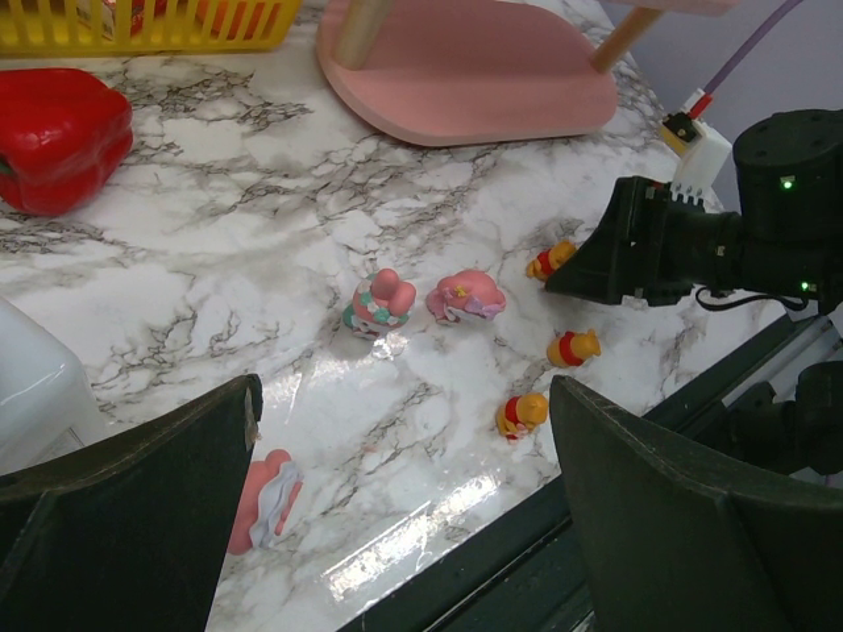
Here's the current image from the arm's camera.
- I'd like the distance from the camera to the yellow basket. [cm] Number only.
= 33.6
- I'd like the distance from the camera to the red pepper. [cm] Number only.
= 29.0
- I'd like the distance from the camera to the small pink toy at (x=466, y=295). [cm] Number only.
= 39.2
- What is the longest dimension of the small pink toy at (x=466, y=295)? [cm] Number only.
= 6.3
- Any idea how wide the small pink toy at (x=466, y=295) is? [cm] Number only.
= 3.7
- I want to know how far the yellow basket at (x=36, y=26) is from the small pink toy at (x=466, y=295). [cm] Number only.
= 34.0
